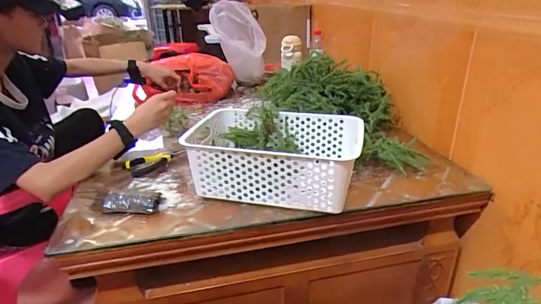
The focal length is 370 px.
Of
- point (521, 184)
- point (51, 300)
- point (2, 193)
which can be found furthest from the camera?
point (51, 300)

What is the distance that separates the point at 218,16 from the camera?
1.471 meters

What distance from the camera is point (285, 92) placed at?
42.19 inches

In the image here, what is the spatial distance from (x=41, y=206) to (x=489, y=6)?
1.128 m

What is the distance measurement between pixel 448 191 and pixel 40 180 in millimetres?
815

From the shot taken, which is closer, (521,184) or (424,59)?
(521,184)

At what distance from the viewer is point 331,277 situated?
0.760 m

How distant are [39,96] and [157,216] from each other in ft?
2.249

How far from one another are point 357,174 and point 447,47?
2.572 ft

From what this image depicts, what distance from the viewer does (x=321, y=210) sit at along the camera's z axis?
24.93 inches

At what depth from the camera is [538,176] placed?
642 mm

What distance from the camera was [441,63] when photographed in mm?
1301

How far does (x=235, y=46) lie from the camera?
4.686 ft

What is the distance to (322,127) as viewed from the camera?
0.778 metres

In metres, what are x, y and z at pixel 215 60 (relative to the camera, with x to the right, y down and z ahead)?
(-0.216, -0.358, 1.457)

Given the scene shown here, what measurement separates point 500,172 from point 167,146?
2.568 feet

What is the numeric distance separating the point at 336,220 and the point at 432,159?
0.332 meters

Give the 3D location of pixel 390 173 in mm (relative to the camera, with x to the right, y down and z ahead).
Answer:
(253, 46, 782)

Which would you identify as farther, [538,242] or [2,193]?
[2,193]

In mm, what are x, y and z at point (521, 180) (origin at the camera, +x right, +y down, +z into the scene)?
(459, 52, 678)

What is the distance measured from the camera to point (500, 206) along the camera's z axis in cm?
72.4

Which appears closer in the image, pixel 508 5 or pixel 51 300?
pixel 508 5

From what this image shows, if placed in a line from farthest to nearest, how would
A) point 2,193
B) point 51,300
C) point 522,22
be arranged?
1. point 51,300
2. point 2,193
3. point 522,22
